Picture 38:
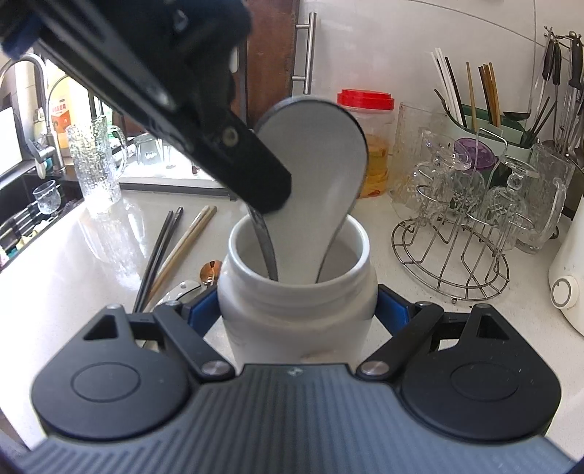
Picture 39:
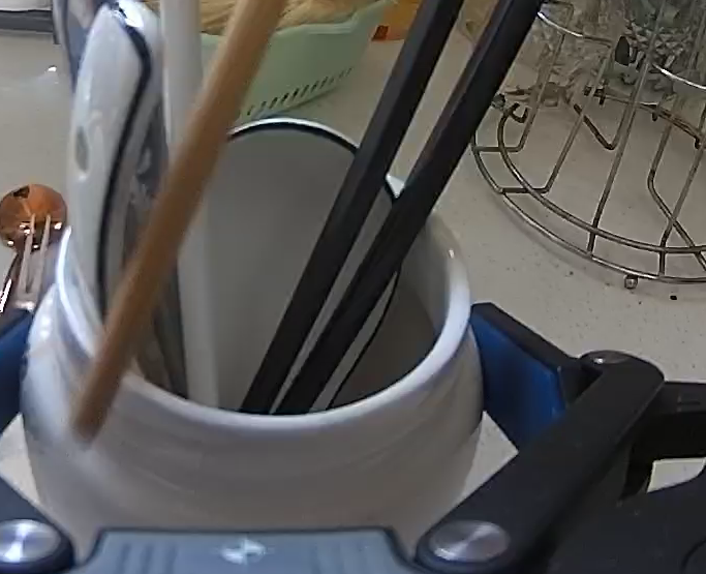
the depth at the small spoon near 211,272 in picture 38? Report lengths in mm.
roughly 272 millimetres
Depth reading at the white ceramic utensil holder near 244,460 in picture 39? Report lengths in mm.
roughly 97 millimetres
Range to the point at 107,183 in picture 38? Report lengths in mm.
roughly 393 millimetres
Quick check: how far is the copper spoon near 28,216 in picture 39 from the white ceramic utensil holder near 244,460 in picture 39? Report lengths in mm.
roughly 238 millimetres
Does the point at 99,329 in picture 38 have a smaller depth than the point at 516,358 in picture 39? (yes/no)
yes
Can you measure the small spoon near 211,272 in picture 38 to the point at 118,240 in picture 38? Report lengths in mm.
roughly 173 millimetres
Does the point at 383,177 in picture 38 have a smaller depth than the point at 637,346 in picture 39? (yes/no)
no
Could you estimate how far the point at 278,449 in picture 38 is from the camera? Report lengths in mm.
roughly 34 millimetres
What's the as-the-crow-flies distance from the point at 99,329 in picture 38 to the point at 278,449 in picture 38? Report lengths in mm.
roughly 65 millimetres
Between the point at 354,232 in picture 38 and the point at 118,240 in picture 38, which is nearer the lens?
the point at 354,232 in picture 38
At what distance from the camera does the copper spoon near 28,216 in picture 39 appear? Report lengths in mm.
roughly 296 millimetres
